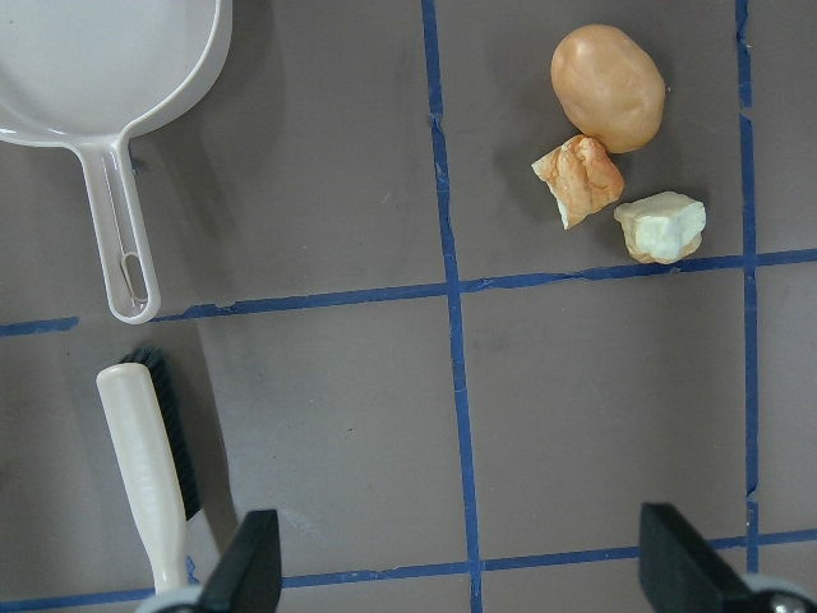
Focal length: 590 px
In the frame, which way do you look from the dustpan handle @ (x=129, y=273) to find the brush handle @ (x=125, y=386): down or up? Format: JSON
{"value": "down"}
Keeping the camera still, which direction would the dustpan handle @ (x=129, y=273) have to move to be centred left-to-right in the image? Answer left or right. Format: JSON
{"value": "right"}
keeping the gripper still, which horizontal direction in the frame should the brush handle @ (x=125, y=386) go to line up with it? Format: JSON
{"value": "right"}
